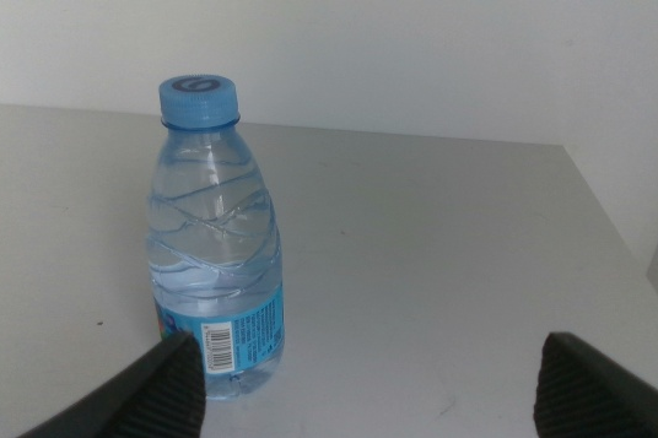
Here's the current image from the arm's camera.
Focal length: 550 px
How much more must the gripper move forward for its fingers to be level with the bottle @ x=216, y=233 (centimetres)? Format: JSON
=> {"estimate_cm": 12.5}
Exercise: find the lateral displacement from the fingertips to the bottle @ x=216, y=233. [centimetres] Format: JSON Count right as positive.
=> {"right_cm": -6.2}
